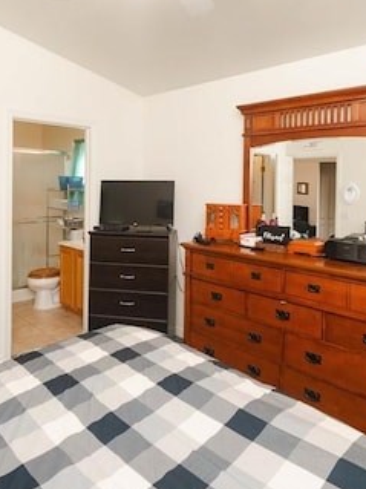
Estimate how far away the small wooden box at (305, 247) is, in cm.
236.7
